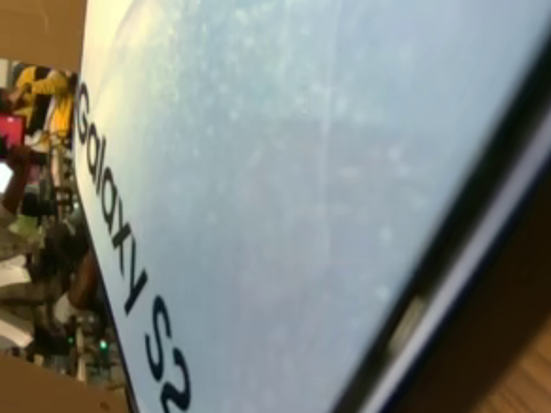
the point at 278,323 depth from viewpoint ... 0.043 m
depth to the point at 131,234 ... 0.068 m
camera depth of the point at 512,398 ... 0.363 m
the point at 29,23–the point at 512,398 distance ... 0.664 m
